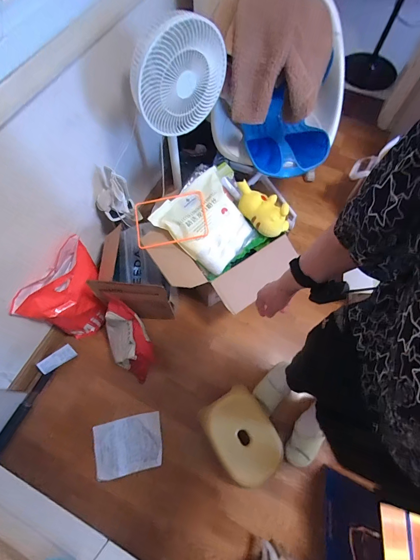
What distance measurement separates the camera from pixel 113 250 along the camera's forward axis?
41.77 inches

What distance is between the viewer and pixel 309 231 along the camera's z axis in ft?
4.720

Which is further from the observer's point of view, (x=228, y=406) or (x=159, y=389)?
(x=159, y=389)

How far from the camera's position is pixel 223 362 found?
1221 millimetres

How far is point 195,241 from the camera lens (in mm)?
1001

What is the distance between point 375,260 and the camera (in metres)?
0.288

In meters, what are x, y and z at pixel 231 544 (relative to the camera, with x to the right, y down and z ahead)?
(0.072, 0.892, 0.956)

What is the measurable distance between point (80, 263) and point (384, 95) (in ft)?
6.779

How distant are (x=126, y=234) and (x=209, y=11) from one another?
0.797m

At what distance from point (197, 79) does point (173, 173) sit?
17.31 inches

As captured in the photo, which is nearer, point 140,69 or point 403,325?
point 403,325

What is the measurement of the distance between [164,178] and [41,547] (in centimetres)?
116.0

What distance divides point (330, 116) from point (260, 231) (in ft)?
1.556

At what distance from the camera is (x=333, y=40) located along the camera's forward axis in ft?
3.308

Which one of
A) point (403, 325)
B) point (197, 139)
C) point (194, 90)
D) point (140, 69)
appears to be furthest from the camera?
point (197, 139)

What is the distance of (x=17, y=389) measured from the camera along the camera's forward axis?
3.491 feet

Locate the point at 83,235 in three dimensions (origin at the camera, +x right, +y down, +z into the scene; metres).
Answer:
(-0.490, -0.171, 1.096)

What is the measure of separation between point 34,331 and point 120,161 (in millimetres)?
721

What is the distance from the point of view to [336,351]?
0.815m

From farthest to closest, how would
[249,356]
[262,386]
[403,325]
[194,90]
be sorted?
[249,356] → [262,386] → [194,90] → [403,325]

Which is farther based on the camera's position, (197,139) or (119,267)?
(197,139)

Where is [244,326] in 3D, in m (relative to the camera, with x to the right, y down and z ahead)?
(0.153, 0.205, 1.260)

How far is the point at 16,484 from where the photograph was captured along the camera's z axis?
0.521m
